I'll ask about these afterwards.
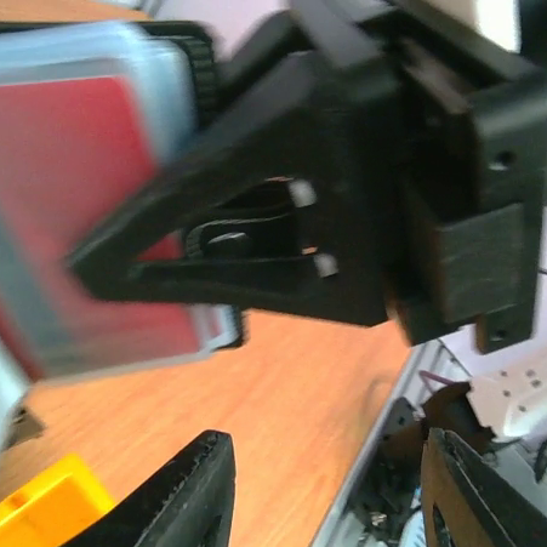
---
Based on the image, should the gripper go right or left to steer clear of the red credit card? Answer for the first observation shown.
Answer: right
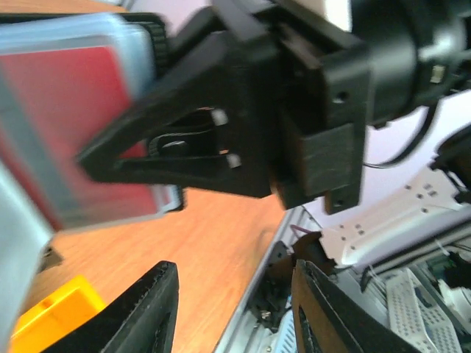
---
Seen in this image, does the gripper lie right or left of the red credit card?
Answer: right
